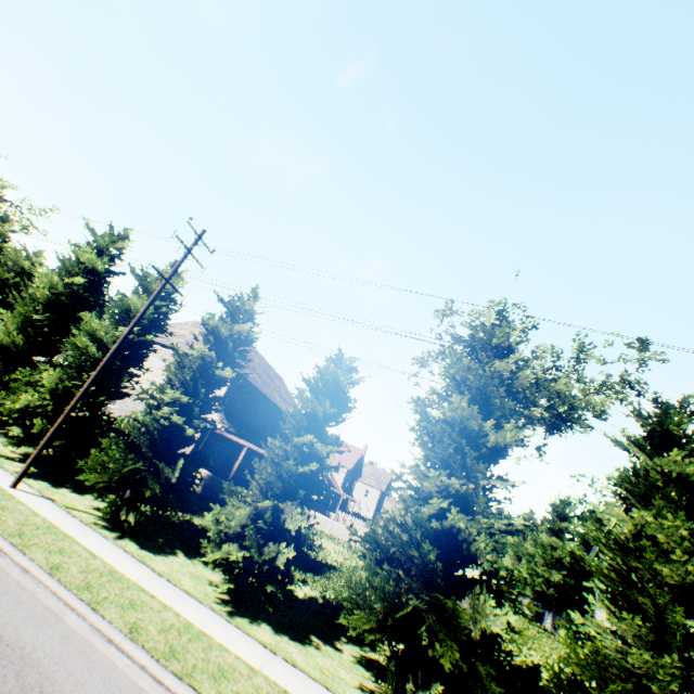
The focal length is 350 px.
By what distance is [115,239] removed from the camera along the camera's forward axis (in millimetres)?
20594

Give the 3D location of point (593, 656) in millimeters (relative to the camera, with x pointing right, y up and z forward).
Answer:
(6015, -7549, 8461)

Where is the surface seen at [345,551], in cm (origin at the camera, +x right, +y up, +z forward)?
(-10, -1282, 2177)

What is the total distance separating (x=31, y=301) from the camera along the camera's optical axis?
60.8 feet

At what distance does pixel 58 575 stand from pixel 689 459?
16494mm

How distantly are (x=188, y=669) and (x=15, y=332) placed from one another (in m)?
18.2

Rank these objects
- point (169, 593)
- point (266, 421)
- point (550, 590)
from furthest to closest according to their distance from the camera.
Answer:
point (550, 590), point (266, 421), point (169, 593)

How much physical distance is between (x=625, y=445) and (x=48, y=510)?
18.0m

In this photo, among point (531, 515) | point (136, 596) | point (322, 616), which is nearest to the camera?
point (136, 596)

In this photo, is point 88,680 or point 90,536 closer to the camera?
point 88,680

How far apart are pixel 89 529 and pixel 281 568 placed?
20.9 ft

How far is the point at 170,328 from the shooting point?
95.0ft

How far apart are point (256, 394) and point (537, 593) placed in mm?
38988

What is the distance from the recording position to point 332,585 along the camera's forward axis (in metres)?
15.4

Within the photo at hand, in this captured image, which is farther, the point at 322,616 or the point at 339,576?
the point at 339,576

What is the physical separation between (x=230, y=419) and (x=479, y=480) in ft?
55.9

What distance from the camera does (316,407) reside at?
13.1 meters

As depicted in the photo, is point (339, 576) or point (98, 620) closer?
point (98, 620)

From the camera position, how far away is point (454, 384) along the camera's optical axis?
493 inches

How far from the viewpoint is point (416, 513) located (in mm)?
9711

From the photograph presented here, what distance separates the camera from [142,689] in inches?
234

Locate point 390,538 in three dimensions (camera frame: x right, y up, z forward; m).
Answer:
(1.30, -5.64, 10.23)

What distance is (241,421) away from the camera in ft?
81.0
